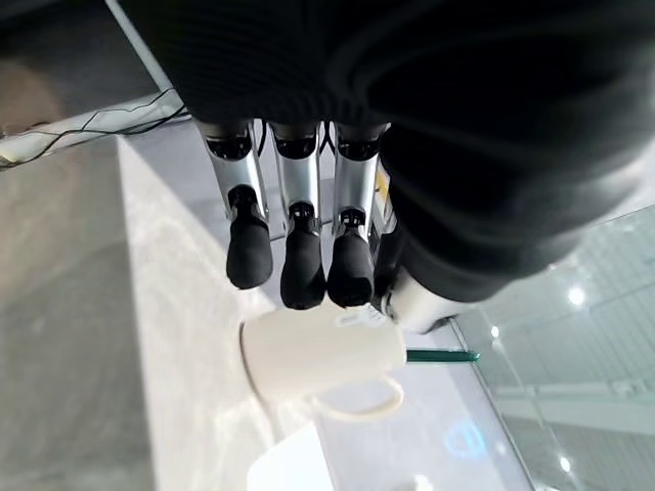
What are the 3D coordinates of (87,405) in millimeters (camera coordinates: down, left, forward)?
(67, 119, 155)

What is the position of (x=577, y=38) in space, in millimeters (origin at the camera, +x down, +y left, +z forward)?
(-26, -28, 36)

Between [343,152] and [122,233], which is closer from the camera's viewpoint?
[343,152]

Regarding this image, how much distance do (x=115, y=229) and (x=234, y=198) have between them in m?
0.10

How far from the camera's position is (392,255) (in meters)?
0.12

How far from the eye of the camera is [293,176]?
13.6 cm

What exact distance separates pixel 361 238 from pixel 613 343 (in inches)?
48.66

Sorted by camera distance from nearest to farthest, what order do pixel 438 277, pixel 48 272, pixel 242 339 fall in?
pixel 438 277 → pixel 48 272 → pixel 242 339

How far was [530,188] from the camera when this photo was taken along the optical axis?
0.174ft

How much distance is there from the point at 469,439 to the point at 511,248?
23.99 inches

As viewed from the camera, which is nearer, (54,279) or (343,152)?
(343,152)

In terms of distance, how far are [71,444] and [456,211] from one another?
195 millimetres

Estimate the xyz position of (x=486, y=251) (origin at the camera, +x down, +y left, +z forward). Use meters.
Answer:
(-0.003, -0.032, 0.067)

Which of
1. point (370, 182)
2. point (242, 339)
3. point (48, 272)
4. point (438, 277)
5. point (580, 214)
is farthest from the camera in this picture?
point (242, 339)

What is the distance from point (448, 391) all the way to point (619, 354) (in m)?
0.79

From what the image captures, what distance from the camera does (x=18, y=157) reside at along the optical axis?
76.2 centimetres

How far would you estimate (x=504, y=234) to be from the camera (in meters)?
0.06

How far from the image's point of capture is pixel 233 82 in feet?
0.21

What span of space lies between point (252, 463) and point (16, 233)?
20.9 cm

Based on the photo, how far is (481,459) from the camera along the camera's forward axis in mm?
542

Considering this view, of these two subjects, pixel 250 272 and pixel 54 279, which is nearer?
pixel 250 272

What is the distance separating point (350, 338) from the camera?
0.27m

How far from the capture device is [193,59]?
6.2 centimetres
